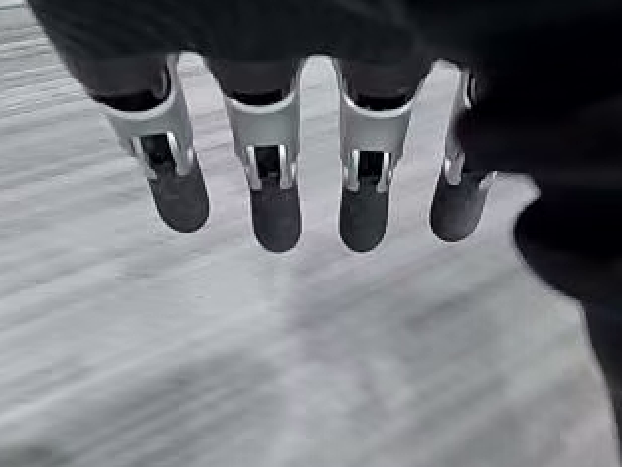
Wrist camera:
camera range to the spot at column 372, row 305 ... 68 cm
sensor-to-spot at column 20, row 223 distance ... 56 cm
estimated depth of the spot at column 96, row 38 ... 9 cm
the spot at column 346, row 291 or the spot at column 462, row 2 farther away ... the spot at column 346, row 291
the spot at column 579, row 159 camera distance ... 7 cm
the spot at column 155, row 255 camera depth ... 59 cm
